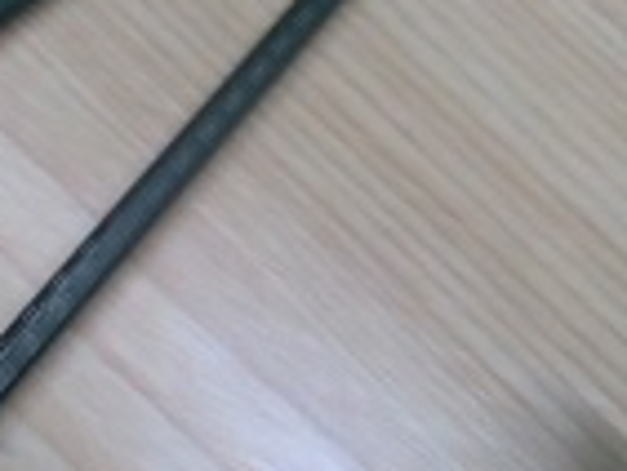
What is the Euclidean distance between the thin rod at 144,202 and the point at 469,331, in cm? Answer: 3.9 cm
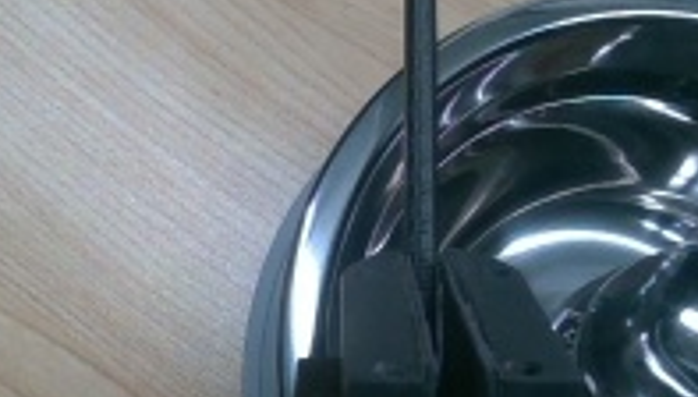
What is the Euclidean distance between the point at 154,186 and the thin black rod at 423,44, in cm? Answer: 9.0 cm
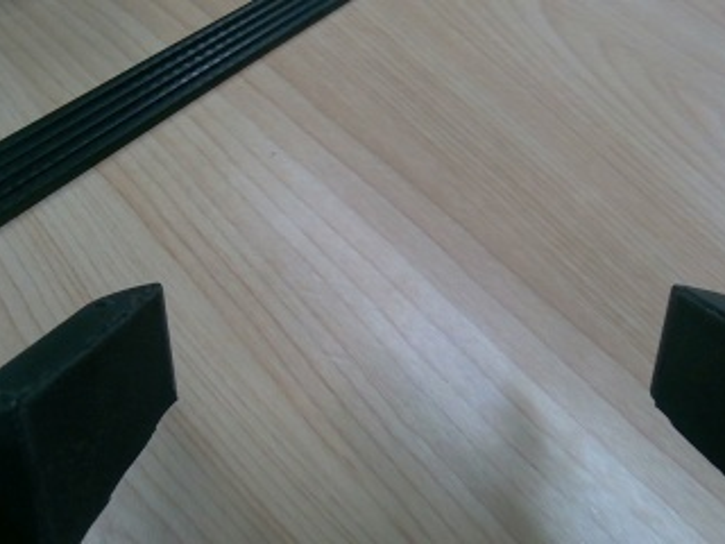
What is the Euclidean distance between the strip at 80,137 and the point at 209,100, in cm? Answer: 4.7 cm
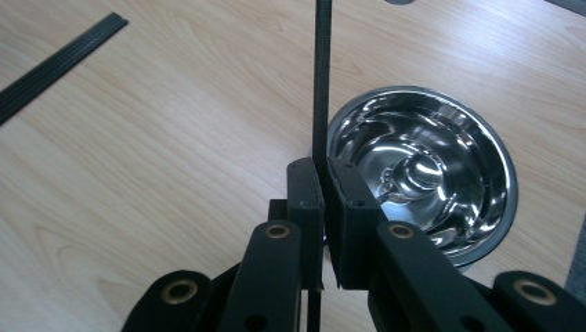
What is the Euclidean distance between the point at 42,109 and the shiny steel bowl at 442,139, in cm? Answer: 35.7 cm
